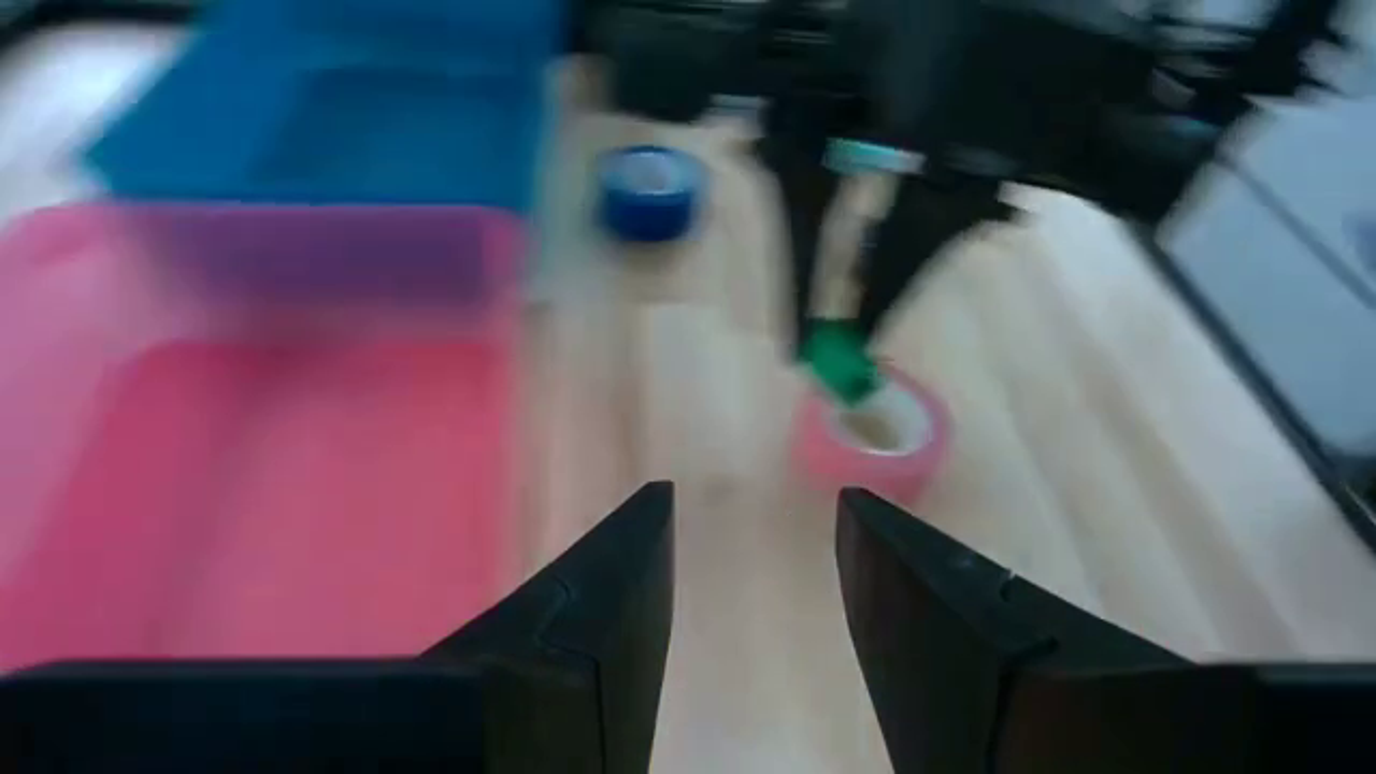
Input: To pick up the blue roll near x=643, y=192, how wide is it across? Measure in mm. Leave out the unit.
Output: 58
Input: What depth would a depth sensor at the camera report for the teal bin near x=323, y=130? Measure in mm. Leave out the unit.
Output: 424
Input: Distance of the blue roll near x=643, y=192 from the lens? Measure in mm. Leave out the unit.
Output: 375
